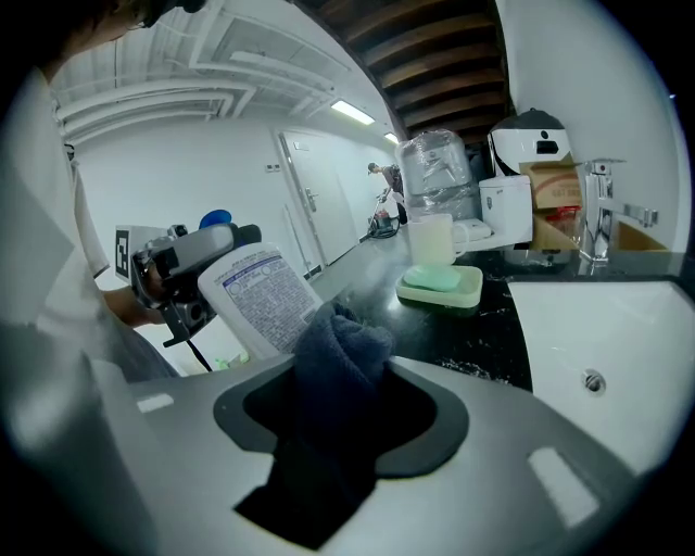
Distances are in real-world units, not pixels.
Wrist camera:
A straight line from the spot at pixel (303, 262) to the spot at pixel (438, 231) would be 2.0 m long.
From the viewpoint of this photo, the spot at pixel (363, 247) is 2.8 m away.
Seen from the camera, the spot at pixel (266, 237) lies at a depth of 1.7 m.
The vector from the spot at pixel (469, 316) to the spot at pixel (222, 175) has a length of 2.1 m.
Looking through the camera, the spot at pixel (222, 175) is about 1.3 m away.
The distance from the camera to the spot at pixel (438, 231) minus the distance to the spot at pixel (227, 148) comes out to -1.0 m.
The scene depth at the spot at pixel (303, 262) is 2.1 m.
